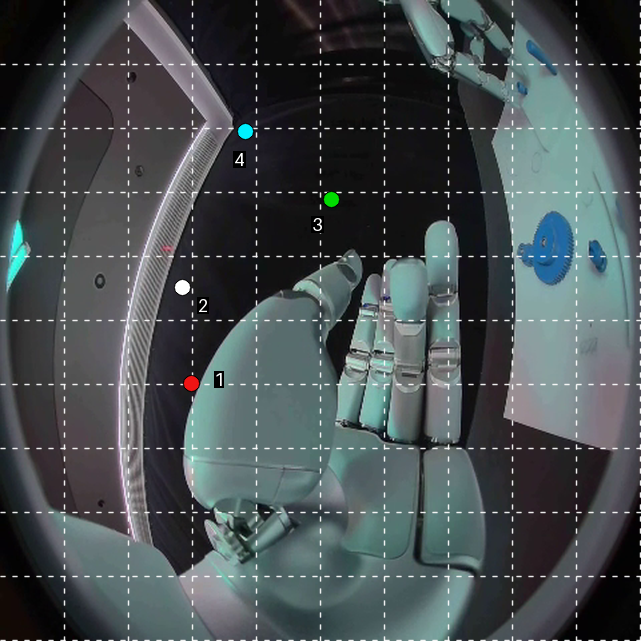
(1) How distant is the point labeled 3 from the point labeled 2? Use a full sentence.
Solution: Taking depth into account, the point labeled 2 and the point labeled 3 are 1.02 m apart.
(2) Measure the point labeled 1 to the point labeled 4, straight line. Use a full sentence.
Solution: A string stretched from the point labeled 1 to the point labeled 4 would measure 1.51 m.
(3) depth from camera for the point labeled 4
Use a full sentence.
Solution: Seen from the camera, the point labeled 4 lies at a depth of 1.07 m.
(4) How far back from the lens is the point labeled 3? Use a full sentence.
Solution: The camera is separated from the point labeled 3 by 0.70 m.
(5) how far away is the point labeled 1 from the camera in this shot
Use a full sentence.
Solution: From the viewpoint of this photo, the point labeled 1 is 0.83 m away.
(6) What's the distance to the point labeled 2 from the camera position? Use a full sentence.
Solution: From the viewpoint of this photo, the point labeled 2 is 0.97 m away.
